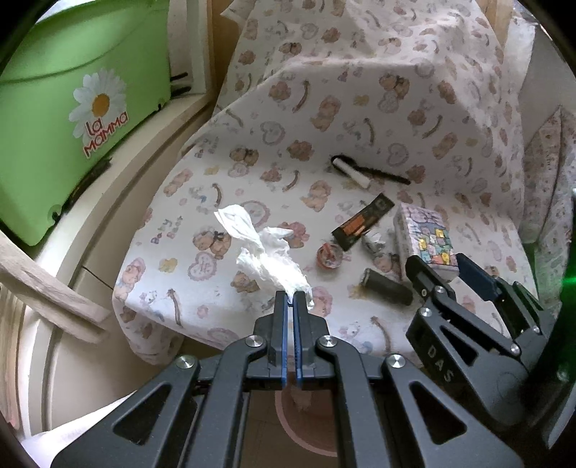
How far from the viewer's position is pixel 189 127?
1.197 feet

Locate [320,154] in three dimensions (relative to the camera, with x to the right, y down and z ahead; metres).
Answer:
(0.045, -0.112, 0.272)

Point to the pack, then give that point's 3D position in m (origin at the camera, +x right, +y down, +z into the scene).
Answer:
(425, 237), at (0.128, -0.003, 0.174)

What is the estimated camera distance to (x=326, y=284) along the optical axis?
0.18 metres

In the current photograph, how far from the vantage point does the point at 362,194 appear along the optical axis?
0.25 m

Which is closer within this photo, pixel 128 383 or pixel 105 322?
pixel 105 322

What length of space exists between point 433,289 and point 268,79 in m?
0.26

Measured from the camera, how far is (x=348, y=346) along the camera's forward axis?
0.240ft

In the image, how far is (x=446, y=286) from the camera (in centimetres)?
11.2

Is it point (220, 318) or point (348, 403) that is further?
point (220, 318)

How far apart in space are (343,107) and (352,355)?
251 millimetres

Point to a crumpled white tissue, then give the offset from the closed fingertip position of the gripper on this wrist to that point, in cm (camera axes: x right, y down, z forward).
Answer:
(266,255), offset (-1.2, -2.5, 0.9)

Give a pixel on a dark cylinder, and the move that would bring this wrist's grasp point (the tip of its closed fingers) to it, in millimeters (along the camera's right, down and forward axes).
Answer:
(387, 288), offset (85, 5, 39)

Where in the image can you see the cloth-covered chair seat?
(223, 201)

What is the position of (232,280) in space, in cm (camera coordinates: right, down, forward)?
(-4.5, 3.3, 17.8)

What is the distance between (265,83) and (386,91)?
141mm

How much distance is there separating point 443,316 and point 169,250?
22.3cm

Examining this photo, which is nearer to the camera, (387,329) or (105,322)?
(387,329)

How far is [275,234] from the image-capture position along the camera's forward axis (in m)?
0.14

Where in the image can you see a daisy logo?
(75, 119)

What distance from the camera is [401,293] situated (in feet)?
0.54

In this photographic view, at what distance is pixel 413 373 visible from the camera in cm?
5.4
